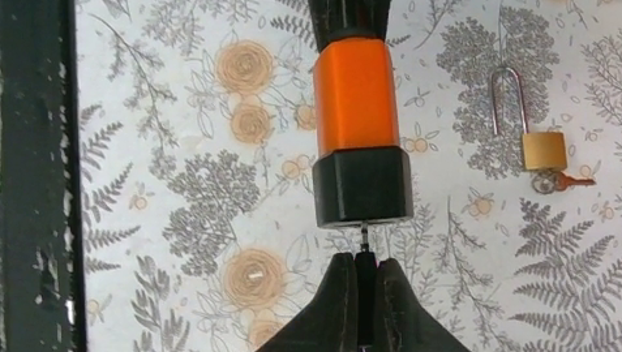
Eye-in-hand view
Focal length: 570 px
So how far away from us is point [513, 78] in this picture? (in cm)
That's 39.9cm.
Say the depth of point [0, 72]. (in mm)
Estimated at 408mm.
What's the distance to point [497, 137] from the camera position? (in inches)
Looks like 15.4in.
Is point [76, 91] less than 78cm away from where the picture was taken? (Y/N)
Y
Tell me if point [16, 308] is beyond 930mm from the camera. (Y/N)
N
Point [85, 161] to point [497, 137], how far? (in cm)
That's roughly 28.3cm.
